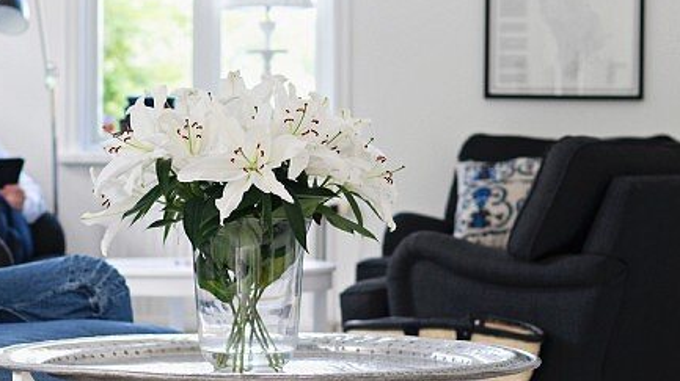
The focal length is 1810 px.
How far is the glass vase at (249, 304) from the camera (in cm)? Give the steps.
Opposite edges: (248, 218), (248, 372)
Real size ≈ 25.6 cm
Apparent size = 372 - 218 = 154 px
Depth = focal length × real size / apparent size = 1810 × 25.6 / 154 = 300.9 cm
